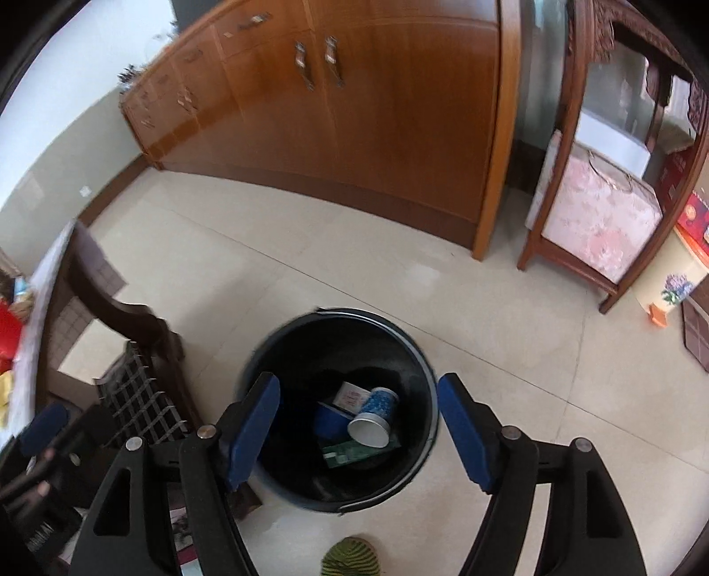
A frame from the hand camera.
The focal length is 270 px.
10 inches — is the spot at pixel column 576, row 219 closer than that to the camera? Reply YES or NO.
NO.
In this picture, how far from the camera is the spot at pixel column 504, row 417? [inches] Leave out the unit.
17.7
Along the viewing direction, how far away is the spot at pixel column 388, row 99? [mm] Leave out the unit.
439
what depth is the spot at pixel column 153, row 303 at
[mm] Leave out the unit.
759
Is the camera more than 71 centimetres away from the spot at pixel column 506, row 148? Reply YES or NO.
NO.
